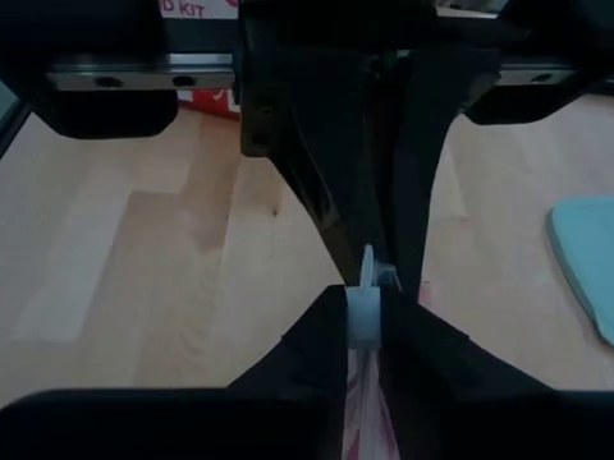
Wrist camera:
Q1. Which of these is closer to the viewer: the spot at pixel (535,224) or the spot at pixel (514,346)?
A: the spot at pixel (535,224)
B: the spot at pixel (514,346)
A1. B

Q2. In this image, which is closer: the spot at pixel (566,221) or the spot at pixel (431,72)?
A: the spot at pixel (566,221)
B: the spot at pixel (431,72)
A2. B

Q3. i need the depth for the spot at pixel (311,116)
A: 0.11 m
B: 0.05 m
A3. A

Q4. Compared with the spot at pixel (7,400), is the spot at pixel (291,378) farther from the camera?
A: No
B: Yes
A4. A

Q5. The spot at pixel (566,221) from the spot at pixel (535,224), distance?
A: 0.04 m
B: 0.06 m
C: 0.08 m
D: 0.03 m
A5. D

